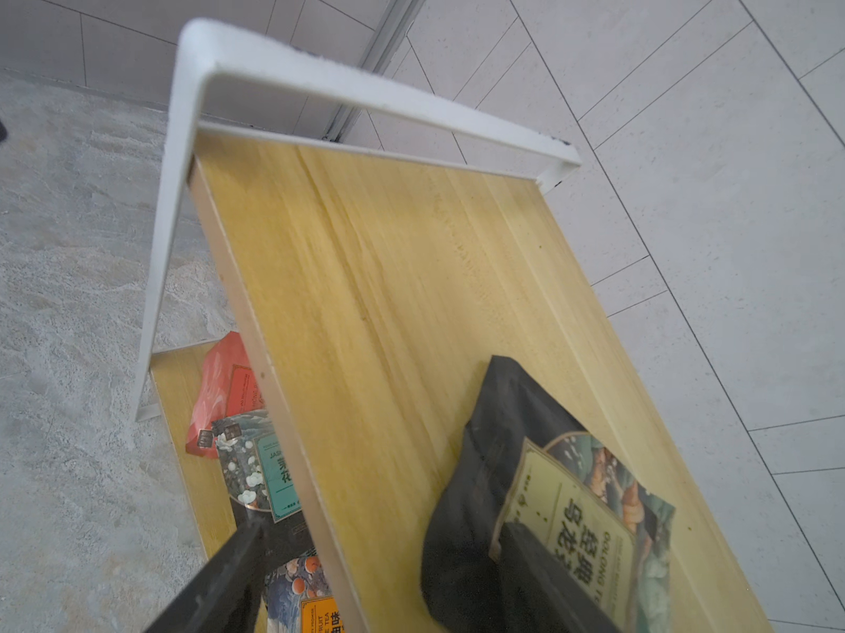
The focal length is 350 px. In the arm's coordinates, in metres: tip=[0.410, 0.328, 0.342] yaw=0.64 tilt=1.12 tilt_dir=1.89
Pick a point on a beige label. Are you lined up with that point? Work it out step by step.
Beige label: at (552, 504)
Where the gripper would land, going straight down: (382, 538)
Gap right in the picture ≈ 0.041 m
Gap up in the picture ≈ 0.008 m
Picture right, in the arm's axes = (cos(yaw), sin(yaw)) = (cos(0.64), sin(0.64)) = (0.802, 0.597)
Picture up, in the arm's axes = (-sin(yaw), cos(yaw)) = (-0.597, 0.802)
Move = gap right × picture right + gap up × picture up = 0.041 × (0.802, 0.597) + 0.008 × (-0.597, 0.802) = (0.028, 0.031) m
Goal = tip + move = (0.410, 0.328) + (0.028, 0.031) = (0.438, 0.359) m
Distance to move = √(0.028² + 0.031²) = 0.042 m
Lined up (within 0.02 m)? 0.042 ≥ 0.02, so no
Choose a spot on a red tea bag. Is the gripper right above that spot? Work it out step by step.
Red tea bag: at (228, 396)
Where the gripper would land, going straight down: (382, 538)
Gap right in the picture ≈ -0.022 m
Gap up in the picture ≈ 0.084 m
Picture right, in the arm's axes = (cos(yaw), sin(yaw)) = (cos(0.64), sin(0.64)) = (0.802, 0.597)
Picture up, in the arm's axes = (-sin(yaw), cos(yaw)) = (-0.597, 0.802)
Move = gap right × picture right + gap up × picture up = -0.022 × (0.802, 0.597) + 0.084 × (-0.597, 0.802) = (-0.068, 0.054) m
Goal = tip + move = (0.410, 0.328) + (-0.068, 0.054) = (0.342, 0.382) m
Distance to move = √((-0.068)² + 0.054²) = 0.087 m
Lined up (within 0.02 m)? 0.087 ≥ 0.02, so no
